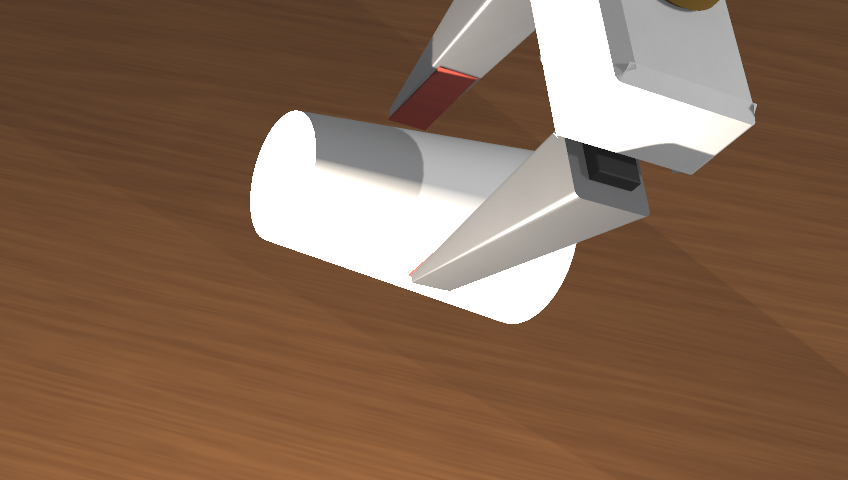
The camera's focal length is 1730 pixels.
Camera distance of pixel x=489, y=128? Answer: ~1340 mm
Depth estimate for the cup near x=391, y=205, please. Answer: ~646 mm
what is distance of pixel x=721, y=66 to the camera Answer: ~562 mm
what is distance of pixel x=552, y=238 to the camera Answer: ~601 mm
What distance separates pixel x=747, y=1 from the camera? Answer: ~1469 mm
Give me the depth of pixel x=587, y=253. Answer: ~1225 mm
Could you work out the distance between pixel x=552, y=238 and pixel x=747, y=1? Answer: ~920 mm
At what distance from the camera does pixel x=506, y=402 appear? Answer: ~1115 mm
